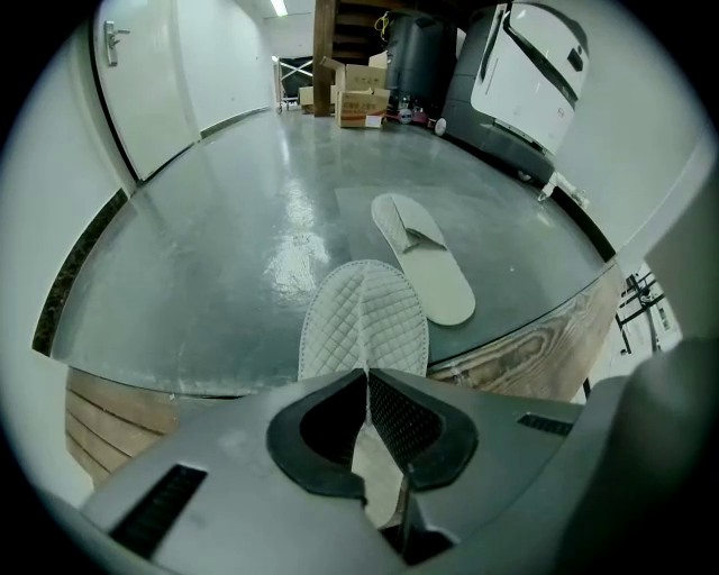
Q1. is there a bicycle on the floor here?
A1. No, there's no bicycle on the floor.

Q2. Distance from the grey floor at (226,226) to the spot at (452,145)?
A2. roughly 121.9 cm

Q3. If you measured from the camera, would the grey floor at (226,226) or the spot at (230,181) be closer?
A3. The grey floor at (226,226) is closer.

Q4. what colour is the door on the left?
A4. White

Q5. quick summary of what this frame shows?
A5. A gripper is holding one pale slipper while another lies on a shiny grey floor, with a door, cardboard boxes and a large wheeled machine further back.

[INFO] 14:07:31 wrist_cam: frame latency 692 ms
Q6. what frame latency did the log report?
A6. The log reported a frame latency of 692 ms.

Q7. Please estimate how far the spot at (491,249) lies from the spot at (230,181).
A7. It's about 68.4 cm.

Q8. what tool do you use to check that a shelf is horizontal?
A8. A spirit level

